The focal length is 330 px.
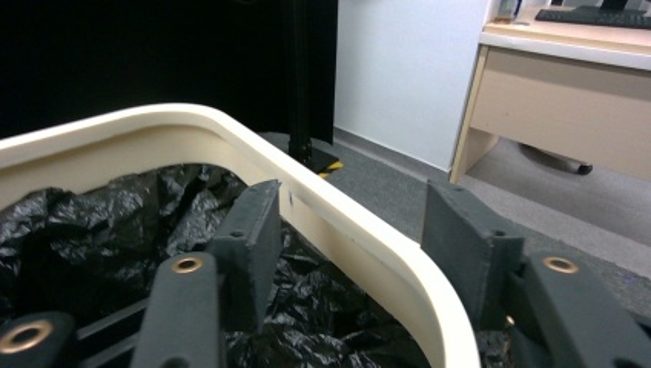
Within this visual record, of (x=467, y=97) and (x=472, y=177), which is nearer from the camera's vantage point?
(x=467, y=97)

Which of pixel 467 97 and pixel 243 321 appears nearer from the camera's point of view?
pixel 243 321

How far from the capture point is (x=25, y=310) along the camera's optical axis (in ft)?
0.428

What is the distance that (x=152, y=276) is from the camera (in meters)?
0.149

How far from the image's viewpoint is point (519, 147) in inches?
74.05

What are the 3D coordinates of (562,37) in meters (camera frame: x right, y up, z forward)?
(0.795, 0.488, 1.104)

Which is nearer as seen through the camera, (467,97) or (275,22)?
(467,97)

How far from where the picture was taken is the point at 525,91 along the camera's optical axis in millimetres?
1241

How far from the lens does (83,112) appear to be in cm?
114.4

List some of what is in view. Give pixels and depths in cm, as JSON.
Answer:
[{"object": "black bag", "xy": [92, 223], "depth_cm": 13.8}]

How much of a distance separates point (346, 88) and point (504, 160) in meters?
0.941

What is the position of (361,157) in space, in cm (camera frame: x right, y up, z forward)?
(20.7, 14.8, 186.8)

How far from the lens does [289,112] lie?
173.7 cm

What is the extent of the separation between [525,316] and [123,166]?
0.547 feet

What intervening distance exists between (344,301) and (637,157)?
1.424 m

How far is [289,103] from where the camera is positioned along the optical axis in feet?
5.571

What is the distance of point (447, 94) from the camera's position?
1.437 metres

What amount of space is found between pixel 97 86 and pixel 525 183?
1866 millimetres
